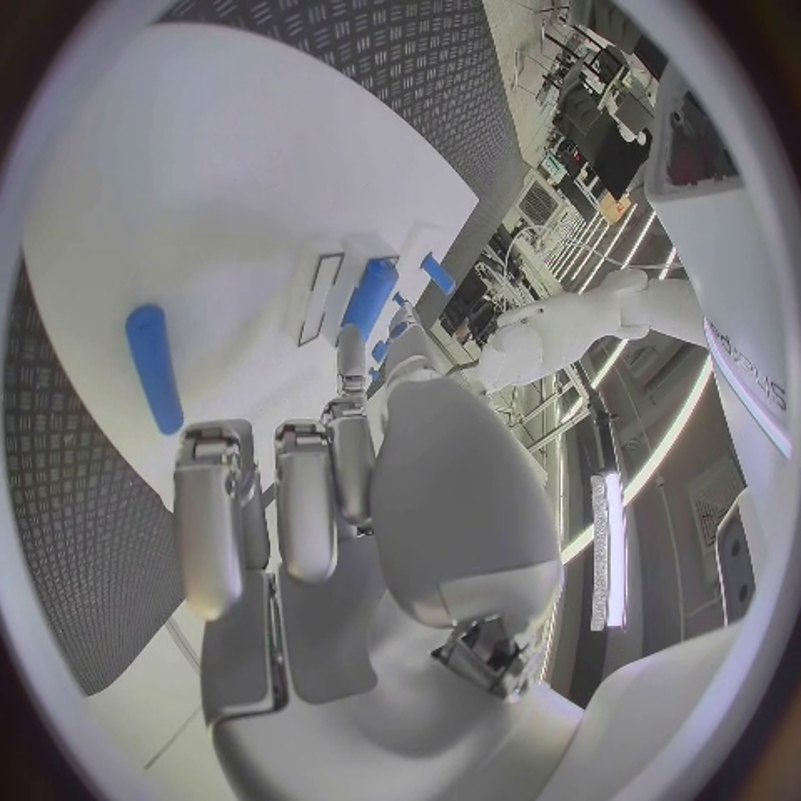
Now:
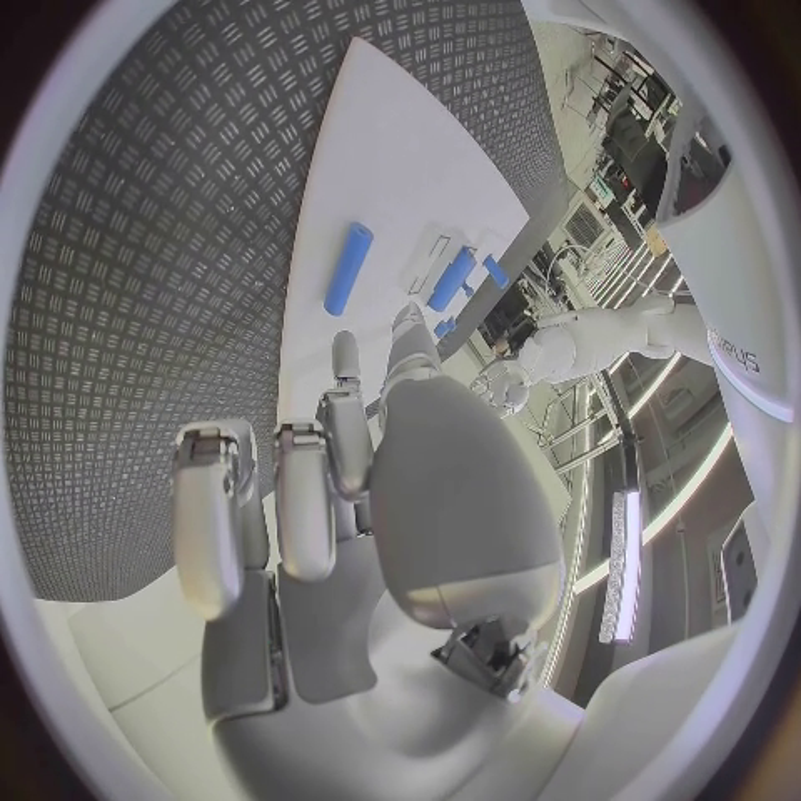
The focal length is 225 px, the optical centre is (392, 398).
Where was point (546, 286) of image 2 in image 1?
[504, 271]
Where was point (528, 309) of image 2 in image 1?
[487, 294]
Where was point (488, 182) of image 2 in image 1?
[402, 157]
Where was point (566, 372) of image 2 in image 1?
[536, 372]
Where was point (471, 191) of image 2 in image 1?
[372, 173]
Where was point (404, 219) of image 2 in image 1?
[244, 256]
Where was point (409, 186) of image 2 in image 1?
[227, 203]
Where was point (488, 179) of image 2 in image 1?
[401, 151]
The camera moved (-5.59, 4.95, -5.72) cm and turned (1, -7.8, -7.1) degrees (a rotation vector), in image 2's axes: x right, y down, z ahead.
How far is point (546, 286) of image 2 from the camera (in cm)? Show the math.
Match in image 1: (504, 271)
Lens distortion: too large to triangulate
Depth ≈ 70.1 cm
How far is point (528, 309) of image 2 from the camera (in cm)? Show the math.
Match in image 1: (487, 294)
Lens distortion: too large to triangulate
Depth ≈ 160.3 cm
